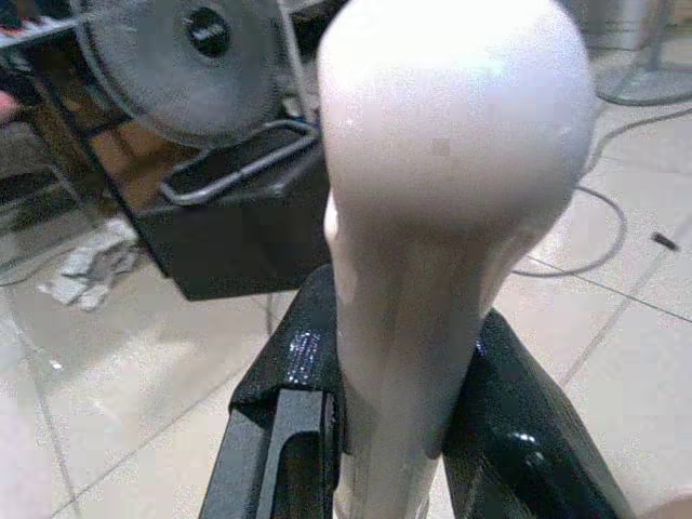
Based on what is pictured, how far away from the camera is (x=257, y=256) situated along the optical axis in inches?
39.26

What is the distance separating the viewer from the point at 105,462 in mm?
832

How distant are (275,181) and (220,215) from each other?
0.137 m

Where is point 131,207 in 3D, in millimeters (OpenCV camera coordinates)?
(-556, -135, 1115)

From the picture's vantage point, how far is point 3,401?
0.977 meters

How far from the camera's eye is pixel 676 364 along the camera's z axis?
76.6cm

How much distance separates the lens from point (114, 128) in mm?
1022

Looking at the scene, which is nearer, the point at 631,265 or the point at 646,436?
the point at 646,436

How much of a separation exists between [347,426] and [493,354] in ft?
0.085

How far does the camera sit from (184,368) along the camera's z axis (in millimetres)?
951

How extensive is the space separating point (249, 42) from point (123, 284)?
0.728 meters

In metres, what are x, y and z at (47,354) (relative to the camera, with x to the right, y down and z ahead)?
(-0.736, 0.228, 1.062)

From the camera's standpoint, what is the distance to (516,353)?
65mm

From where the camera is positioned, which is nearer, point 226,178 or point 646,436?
point 646,436

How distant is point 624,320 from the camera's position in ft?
2.774

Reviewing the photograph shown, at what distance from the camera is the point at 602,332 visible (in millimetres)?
835

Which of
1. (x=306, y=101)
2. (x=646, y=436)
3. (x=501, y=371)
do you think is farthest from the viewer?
(x=306, y=101)

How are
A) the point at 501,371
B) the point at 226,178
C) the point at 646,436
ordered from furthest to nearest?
the point at 226,178 → the point at 646,436 → the point at 501,371

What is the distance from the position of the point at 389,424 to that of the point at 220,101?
36.51 inches

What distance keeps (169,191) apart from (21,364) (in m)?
0.576

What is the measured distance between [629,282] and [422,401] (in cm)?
101.4

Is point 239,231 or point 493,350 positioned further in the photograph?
point 239,231

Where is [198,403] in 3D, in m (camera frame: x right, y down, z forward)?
(-0.304, 0.289, 0.882)
